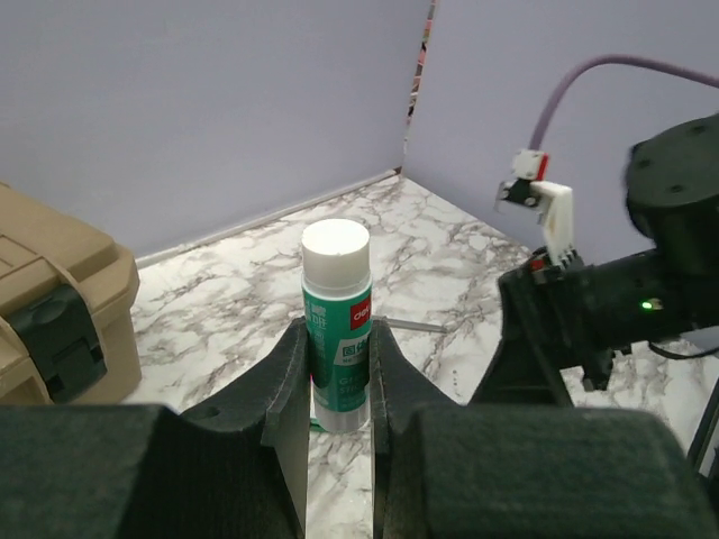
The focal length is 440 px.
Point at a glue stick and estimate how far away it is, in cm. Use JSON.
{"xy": [335, 244], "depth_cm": 11.0}
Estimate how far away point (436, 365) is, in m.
0.607
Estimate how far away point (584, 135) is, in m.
0.747
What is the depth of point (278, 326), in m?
0.620
